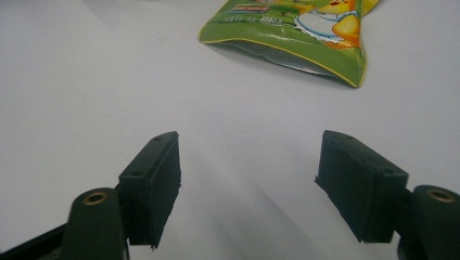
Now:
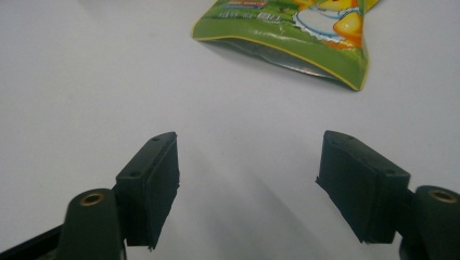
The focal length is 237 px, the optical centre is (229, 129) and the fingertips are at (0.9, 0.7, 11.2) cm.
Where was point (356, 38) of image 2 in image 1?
[354, 39]
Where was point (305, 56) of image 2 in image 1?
[306, 56]
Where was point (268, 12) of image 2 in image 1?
[270, 16]
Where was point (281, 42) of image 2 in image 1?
[283, 43]
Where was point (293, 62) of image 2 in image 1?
[295, 62]
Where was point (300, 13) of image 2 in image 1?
[301, 16]
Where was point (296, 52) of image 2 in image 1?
[297, 52]
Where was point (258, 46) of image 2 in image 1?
[261, 47]
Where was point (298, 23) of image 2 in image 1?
[299, 25]
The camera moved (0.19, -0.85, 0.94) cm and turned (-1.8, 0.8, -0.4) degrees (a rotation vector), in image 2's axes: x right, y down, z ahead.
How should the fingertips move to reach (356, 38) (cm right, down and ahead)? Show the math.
In image 1: (354, 39)
Lens distortion: small
Corrected for the turn = (354, 39) rotated by (1.8, -0.8, 0.4) degrees = (352, 32)
Shift in y = 32 - 38 = -6 px, too small to triangulate
Estimated depth ≈ 17.4 cm
Right of the camera = (x - centre x) × depth / focal length = (356 - 229) × 17.4 / 237 = 9.3 cm
Down from the camera = (y - centre y) × depth / focal length = (38 - 129) × 17.4 / 237 = -6.7 cm
From the fingertips = (right, down, depth) - fingertips = (9.3, -6.7, 17.4) - (0.9, 0.7, 11.2) = (8.4, -7.4, 6.2) cm
Is that point where the fingertips would close? no
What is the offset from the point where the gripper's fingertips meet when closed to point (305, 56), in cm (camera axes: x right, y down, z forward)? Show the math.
In image 1: (306, 56)
Lens distortion: small
Corrected for the turn = (306, 56) rotated by (1.8, -0.8, 0.4) degrees = (304, 49)
Shift in y = 49 - 56 = -7 px, too small to triangulate
Estimated depth ≈ 16.6 cm
Right of the camera = (x - centre x) × depth / focal length = (305 - 229) × 16.6 / 237 = 5.3 cm
Down from the camera = (y - centre y) × depth / focal length = (56 - 129) × 16.6 / 237 = -5.1 cm
From the fingertips = (right, down, depth) - fingertips = (5.3, -5.1, 16.6) - (0.9, 0.7, 11.2) = (4.4, -5.8, 5.4) cm
Is that point where the fingertips would close? no
